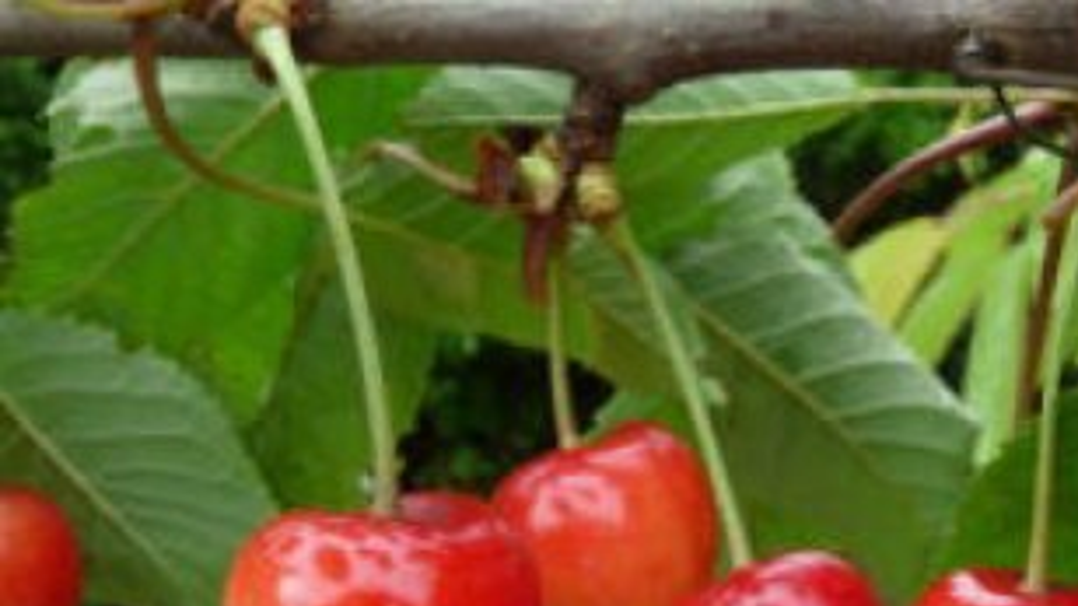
Question: How long is the cherry stem at (348, 264) from one end to the other in centimeters?
Answer: 3.9

Question: From this vantage point, how far off is the cherry stem at (348, 264) in centimeters?
Answer: 28.5

